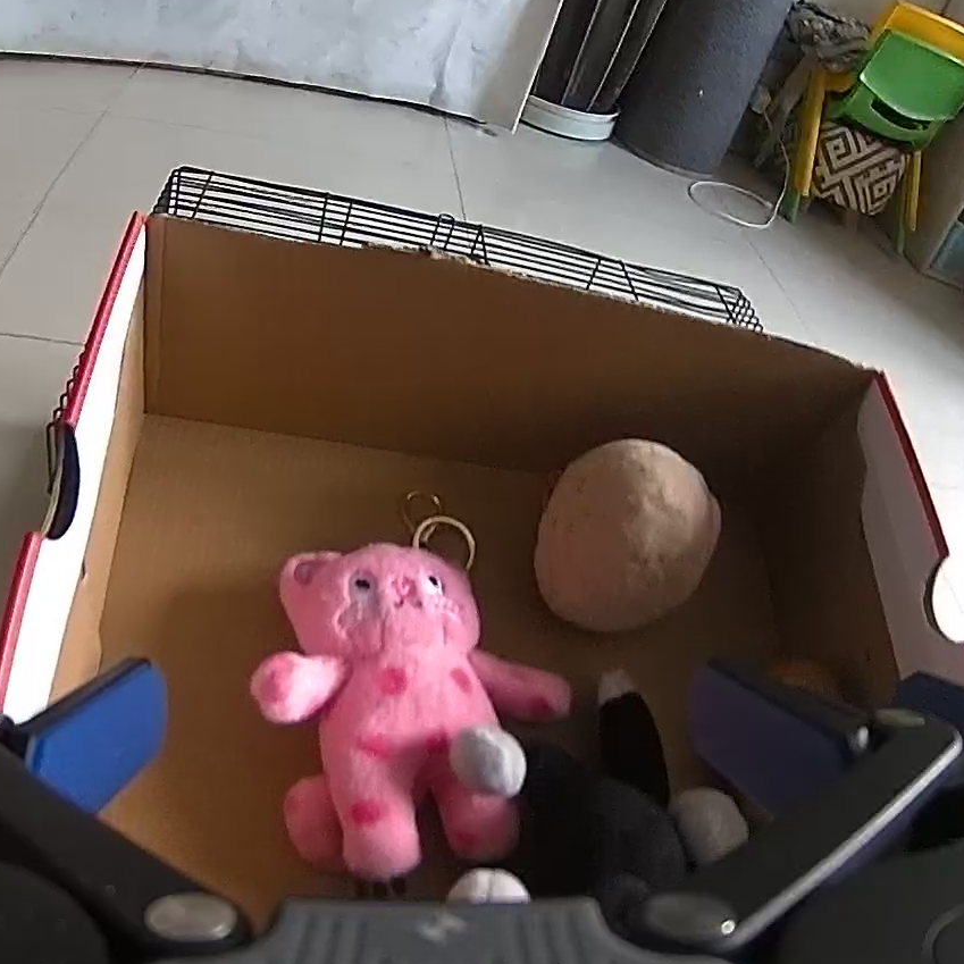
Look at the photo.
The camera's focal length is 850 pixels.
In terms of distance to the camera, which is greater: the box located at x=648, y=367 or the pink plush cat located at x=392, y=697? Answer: the box
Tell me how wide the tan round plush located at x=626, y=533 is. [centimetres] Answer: Around 7.3 cm, I'd say.
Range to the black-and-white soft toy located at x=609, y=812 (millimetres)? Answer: Roughly 267 mm from the viewpoint.
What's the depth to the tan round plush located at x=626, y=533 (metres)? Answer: About 0.322 m.
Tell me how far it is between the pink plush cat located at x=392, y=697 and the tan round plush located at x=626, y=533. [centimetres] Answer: Approximately 11.1 cm.
